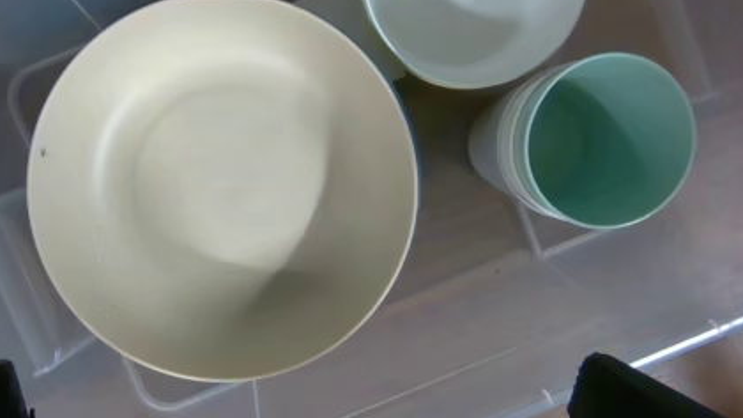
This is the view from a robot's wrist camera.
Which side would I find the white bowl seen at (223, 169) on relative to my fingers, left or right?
left
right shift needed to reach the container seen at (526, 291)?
yes
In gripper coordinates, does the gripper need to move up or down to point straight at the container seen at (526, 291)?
down
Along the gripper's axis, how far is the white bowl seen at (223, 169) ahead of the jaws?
24.7 centimeters
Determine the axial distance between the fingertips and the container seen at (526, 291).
24.4 centimeters
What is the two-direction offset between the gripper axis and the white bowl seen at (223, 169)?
left 5.0 centimeters / down 7.3 centimeters
